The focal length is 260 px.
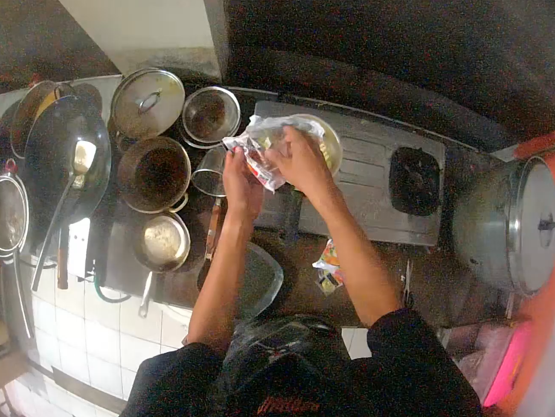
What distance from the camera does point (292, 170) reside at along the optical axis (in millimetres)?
432

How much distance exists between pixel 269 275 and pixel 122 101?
29.88 inches

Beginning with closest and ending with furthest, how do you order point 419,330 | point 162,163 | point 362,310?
point 362,310 → point 162,163 → point 419,330

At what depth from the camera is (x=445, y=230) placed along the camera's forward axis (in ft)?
2.794

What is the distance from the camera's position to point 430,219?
0.828 meters

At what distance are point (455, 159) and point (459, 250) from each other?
364 mm

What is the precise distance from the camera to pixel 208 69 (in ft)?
2.472

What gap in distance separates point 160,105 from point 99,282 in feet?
2.200

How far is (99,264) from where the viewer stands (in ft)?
2.562

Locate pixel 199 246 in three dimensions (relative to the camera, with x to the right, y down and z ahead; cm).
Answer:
(-24.4, 12.2, 80.4)

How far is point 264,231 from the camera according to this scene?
790mm

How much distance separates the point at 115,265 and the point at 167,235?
237mm

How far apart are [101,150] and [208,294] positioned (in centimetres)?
58.4

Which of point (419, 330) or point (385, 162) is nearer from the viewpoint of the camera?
point (385, 162)

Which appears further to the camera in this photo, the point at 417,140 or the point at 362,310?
the point at 417,140

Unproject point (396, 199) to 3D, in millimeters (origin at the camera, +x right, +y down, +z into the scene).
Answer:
(394, -28, 803)

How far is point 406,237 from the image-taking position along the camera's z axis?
32.15 inches

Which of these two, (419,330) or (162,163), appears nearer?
(162,163)

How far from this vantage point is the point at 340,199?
0.422m

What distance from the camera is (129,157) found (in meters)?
0.755

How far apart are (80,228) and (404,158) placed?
1.129m

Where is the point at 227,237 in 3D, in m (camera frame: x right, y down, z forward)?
(-0.086, 0.051, 0.446)

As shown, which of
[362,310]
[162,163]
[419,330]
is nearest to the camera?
[362,310]
